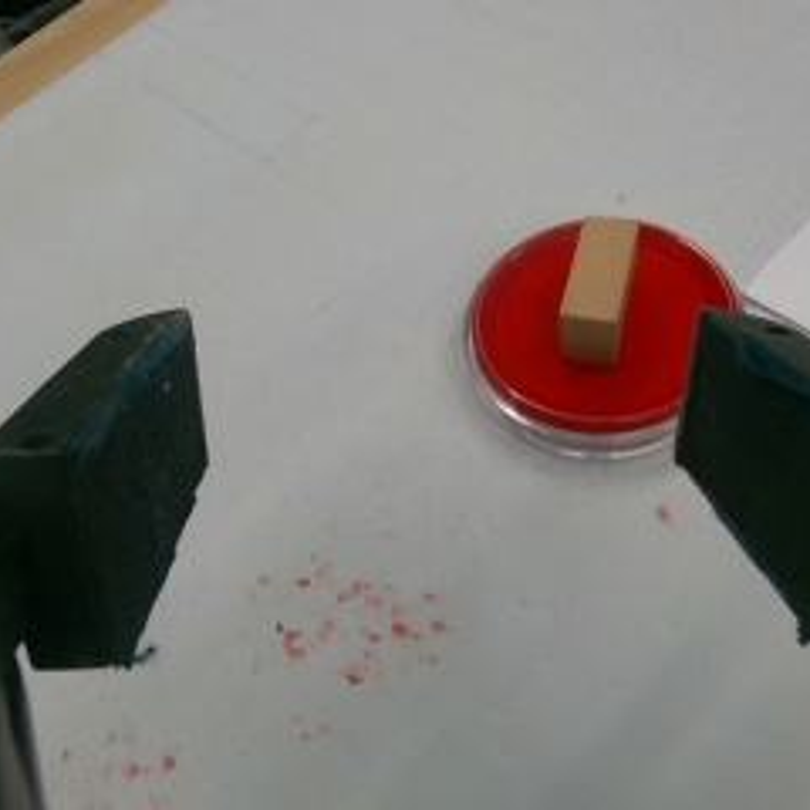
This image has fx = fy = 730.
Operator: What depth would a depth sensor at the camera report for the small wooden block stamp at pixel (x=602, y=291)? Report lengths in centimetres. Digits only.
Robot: 19.0
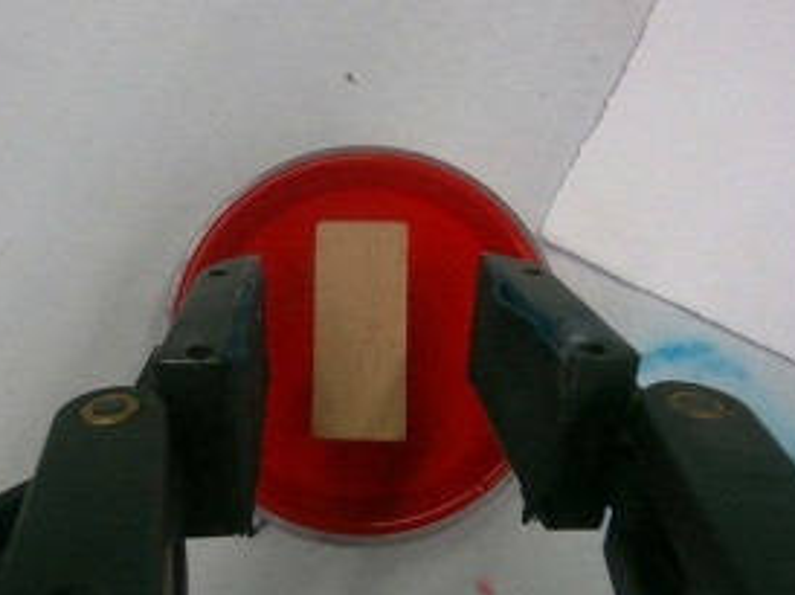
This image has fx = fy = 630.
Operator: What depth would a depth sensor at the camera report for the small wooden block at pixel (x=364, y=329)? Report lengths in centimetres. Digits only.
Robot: 9.7
